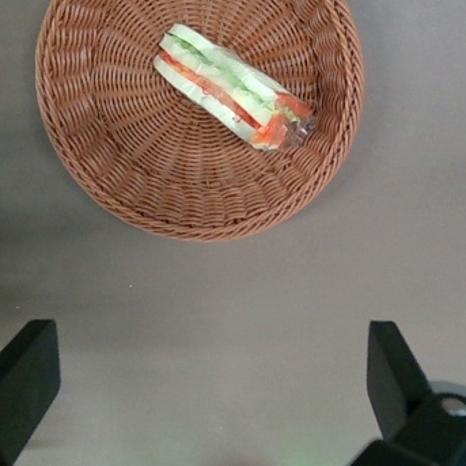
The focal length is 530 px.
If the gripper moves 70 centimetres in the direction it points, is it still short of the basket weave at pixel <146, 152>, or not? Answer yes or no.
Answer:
no
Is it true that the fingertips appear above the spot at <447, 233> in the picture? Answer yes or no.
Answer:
no
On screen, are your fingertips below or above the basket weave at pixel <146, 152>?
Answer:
below
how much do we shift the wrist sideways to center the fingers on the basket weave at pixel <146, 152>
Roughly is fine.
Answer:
10 centimetres left
